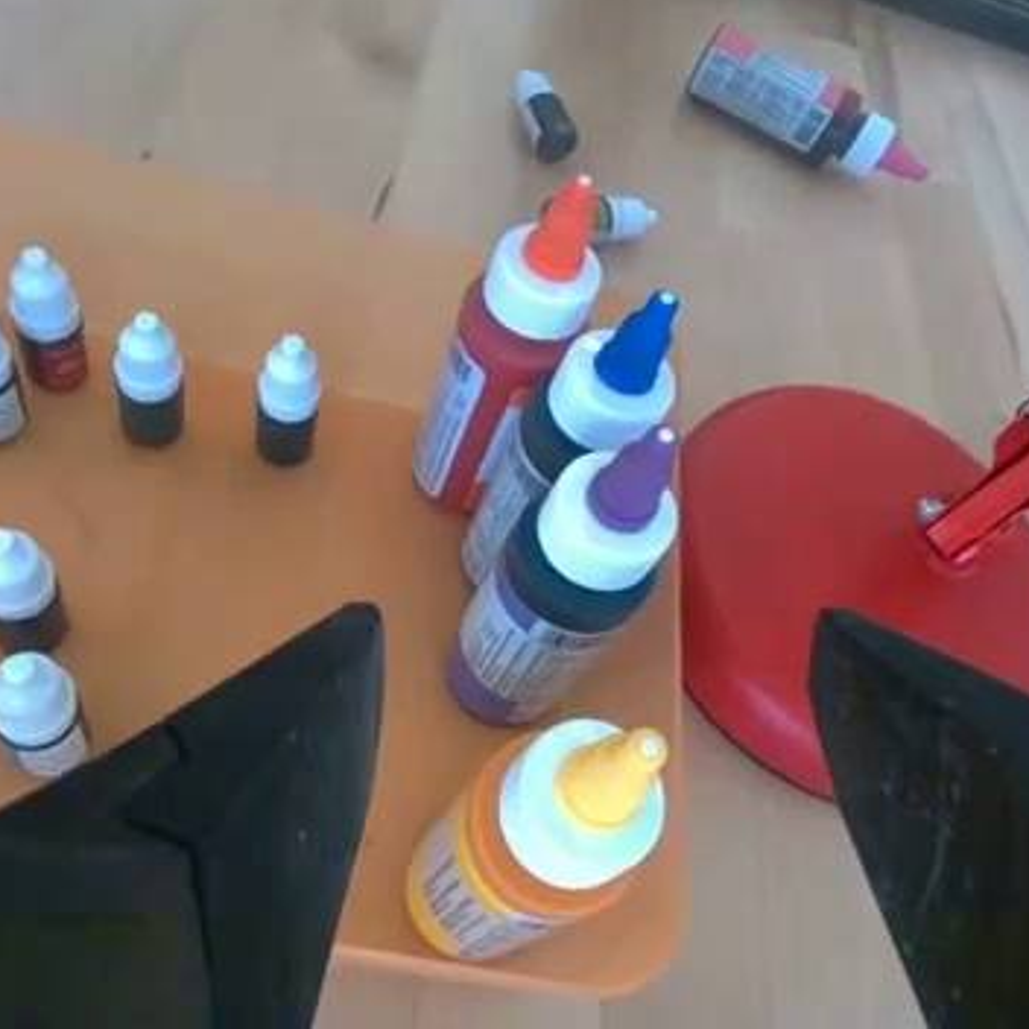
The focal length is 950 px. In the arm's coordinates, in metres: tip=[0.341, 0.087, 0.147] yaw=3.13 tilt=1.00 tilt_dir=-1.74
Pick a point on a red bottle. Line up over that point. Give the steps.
Red bottle: pixel (527, 302)
Where the gripper would land: (391, 933)
Gap right in the image ≈ 0.011 m
Gap up in the image ≈ 0.126 m
Image right, in the arm's axes = (cos(yaw), sin(yaw)) = (cos(3.13), sin(3.13)) = (-1.000, 0.012)
Image up, in the arm's axes = (-sin(yaw), cos(yaw)) = (-0.012, -1.000)
Move = gap right · image right + gap up · image up = 0.011 · (-1.000, 0.012) + 0.126 · (-0.012, -1.000) = (-0.013, -0.126) m
Target = tip + move = (0.341, 0.087) + (-0.013, -0.126) = (0.328, -0.039) m
Distance to move = √((-0.013)² + (-0.126)²) = 0.127 m
Lined up before moving (within 0.02 m)? 0.127 ≥ 0.02, so no
